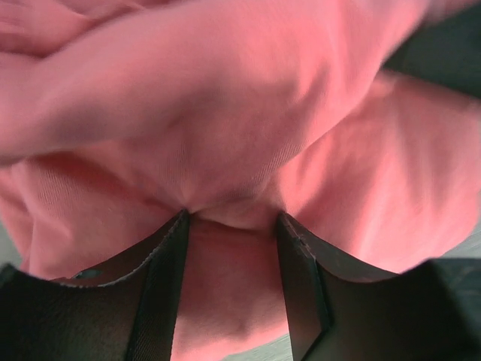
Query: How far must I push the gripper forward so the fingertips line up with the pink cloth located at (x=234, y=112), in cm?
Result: 1.6
